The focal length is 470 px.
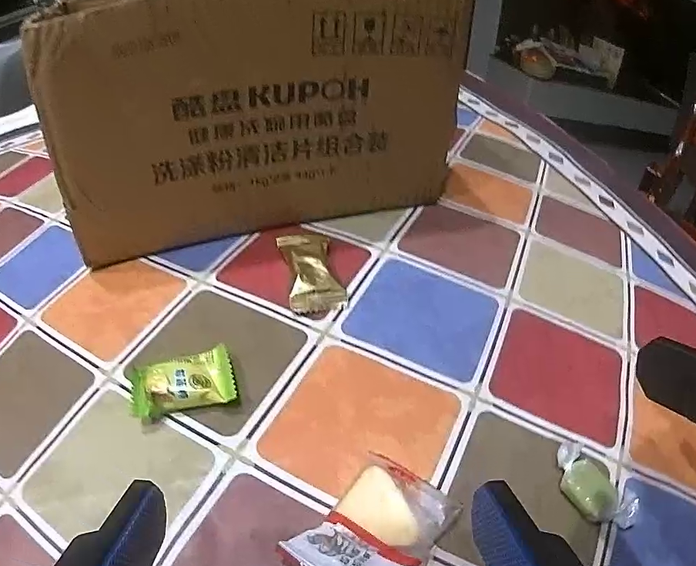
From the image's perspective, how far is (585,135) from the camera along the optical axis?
242.6 cm

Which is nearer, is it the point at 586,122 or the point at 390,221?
the point at 390,221

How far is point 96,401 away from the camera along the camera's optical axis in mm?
186

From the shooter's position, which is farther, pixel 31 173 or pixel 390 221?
pixel 31 173

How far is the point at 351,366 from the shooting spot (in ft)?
0.691

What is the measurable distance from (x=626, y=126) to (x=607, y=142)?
18.0 cm

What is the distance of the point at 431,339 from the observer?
0.744ft

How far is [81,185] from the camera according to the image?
21.5cm

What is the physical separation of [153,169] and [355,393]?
15.2cm

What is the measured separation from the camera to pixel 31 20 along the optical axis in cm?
16.6

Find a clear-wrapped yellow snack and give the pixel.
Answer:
(375,547)

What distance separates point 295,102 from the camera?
23.4 centimetres

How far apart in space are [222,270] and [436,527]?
0.175 metres

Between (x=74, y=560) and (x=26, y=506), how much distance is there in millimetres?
114

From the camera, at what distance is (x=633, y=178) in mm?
2191

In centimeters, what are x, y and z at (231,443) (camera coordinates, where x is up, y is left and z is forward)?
(-6.3, 4.6, 17.7)

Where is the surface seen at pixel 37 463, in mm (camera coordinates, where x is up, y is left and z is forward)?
(-72, 133, 159)

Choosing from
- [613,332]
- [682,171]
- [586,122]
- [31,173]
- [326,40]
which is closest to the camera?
[326,40]
